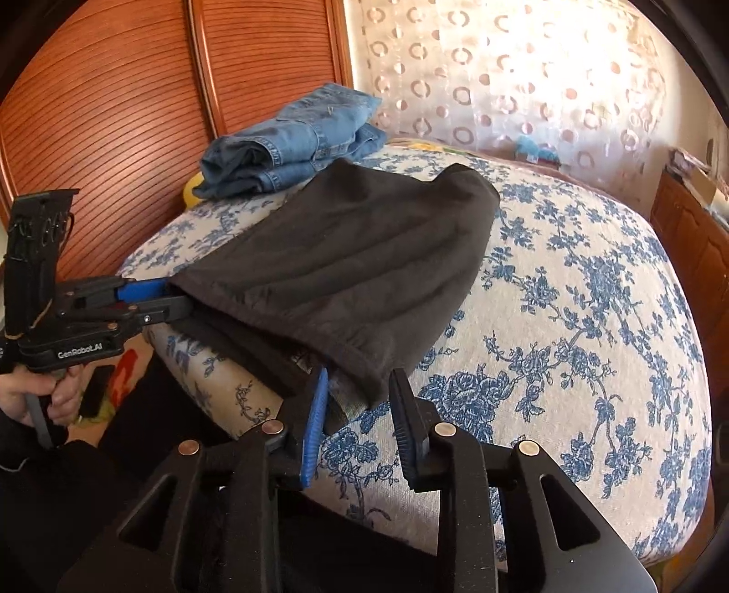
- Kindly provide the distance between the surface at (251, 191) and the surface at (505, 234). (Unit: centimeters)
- The vector from the surface at (251, 191) to the surface at (505, 234) has a length of 32 cm.
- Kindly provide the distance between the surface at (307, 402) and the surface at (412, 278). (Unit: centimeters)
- The vector from the surface at (307, 402) to the surface at (412, 278) has a length of 11 cm.
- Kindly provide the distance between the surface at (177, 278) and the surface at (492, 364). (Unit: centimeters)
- The vector from the surface at (177, 278) to the surface at (492, 364) has a length of 23 cm.
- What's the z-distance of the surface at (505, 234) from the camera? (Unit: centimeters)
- The camera sees the surface at (505, 234) at a depth of 23 cm.
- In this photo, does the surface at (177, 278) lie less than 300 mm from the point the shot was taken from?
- Yes.
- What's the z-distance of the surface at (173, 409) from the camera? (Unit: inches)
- The camera sees the surface at (173, 409) at a depth of 8 in.
